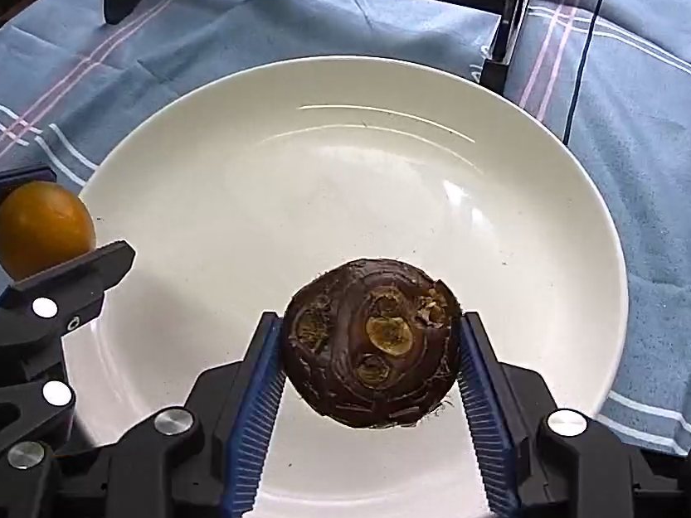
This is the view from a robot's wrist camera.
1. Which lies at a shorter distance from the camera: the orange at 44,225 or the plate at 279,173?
Pretty sure it's the orange.
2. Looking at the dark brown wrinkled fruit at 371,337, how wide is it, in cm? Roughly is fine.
Around 4 cm across.
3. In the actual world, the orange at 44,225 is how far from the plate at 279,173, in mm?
145 mm
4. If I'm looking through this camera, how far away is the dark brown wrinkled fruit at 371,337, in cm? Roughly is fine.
Roughly 11 cm from the viewpoint.
